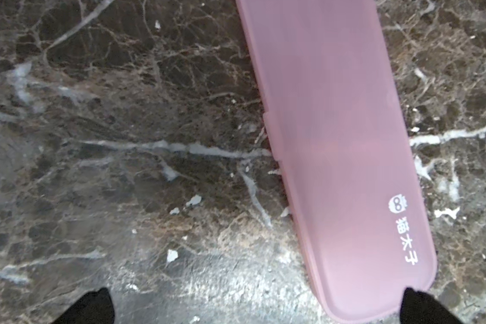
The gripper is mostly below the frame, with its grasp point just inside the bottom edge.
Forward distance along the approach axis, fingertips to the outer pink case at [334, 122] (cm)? 8.7 cm
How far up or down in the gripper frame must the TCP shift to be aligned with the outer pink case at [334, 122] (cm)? 2.4 cm up
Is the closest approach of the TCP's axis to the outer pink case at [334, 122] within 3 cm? No
